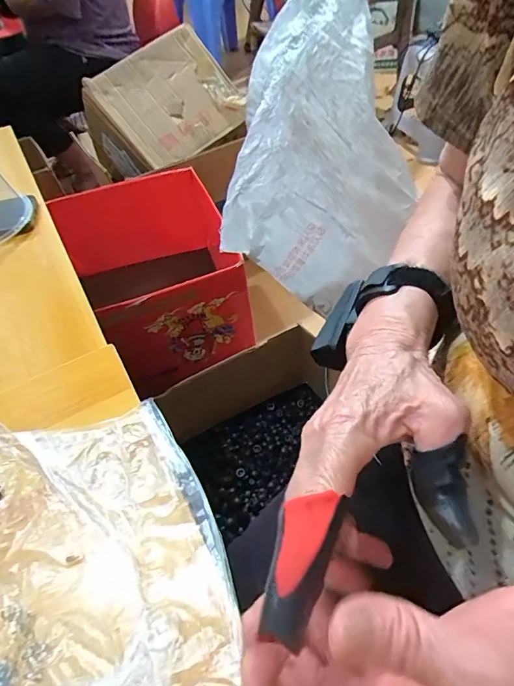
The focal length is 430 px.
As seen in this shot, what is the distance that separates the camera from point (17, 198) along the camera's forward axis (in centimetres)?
54.2

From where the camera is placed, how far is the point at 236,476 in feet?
2.224

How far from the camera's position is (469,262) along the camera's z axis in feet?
0.597

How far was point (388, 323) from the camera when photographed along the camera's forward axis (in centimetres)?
25.9

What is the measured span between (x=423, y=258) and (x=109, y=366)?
0.826 feet

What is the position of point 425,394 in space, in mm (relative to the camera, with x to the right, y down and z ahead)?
(82, 25, 211)

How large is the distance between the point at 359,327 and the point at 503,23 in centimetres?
16.4

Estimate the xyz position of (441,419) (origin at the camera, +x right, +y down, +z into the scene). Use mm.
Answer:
(86, 36, 202)

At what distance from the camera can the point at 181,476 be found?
0.913 ft

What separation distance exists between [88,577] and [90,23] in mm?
1475

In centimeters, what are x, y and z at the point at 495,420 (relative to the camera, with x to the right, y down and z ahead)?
(12.5, 4.1, 22.7)

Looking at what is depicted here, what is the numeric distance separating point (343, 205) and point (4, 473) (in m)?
0.447

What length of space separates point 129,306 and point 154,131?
0.499 meters

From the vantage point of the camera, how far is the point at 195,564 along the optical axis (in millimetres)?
248

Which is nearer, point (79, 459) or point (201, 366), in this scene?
point (79, 459)

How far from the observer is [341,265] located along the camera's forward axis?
0.558 meters

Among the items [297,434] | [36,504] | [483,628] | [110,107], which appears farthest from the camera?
[110,107]

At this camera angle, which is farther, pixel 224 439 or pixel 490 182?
pixel 224 439

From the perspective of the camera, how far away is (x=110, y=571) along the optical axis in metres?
0.248

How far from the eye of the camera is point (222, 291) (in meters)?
0.681

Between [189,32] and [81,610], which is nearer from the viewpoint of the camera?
[81,610]

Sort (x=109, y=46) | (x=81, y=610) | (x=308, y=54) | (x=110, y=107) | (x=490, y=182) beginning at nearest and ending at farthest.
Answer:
(x=490, y=182), (x=81, y=610), (x=308, y=54), (x=110, y=107), (x=109, y=46)

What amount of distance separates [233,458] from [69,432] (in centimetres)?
42.3
